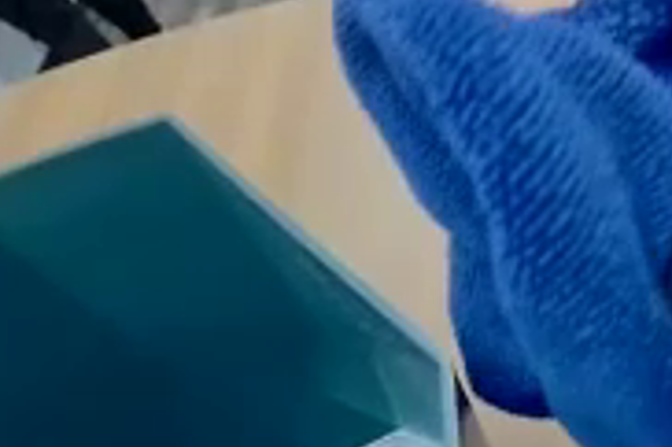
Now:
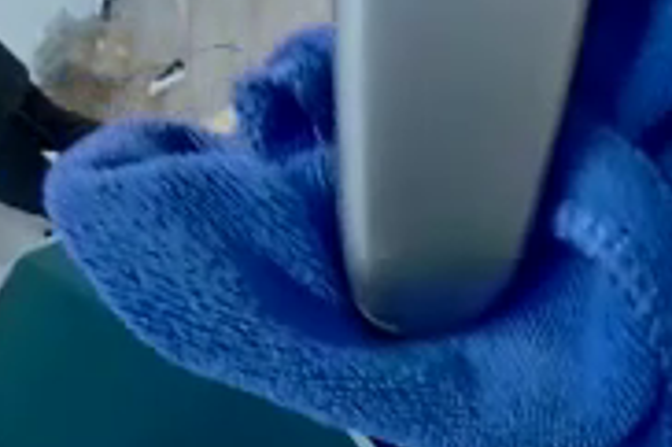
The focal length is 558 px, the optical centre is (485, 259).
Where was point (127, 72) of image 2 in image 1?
out of view
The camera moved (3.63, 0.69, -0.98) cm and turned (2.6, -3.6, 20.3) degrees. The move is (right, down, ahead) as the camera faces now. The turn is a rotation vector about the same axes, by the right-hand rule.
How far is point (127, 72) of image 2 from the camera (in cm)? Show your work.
Match in image 1: out of view, so can't triangulate
Depth by eye: about 267.3 cm
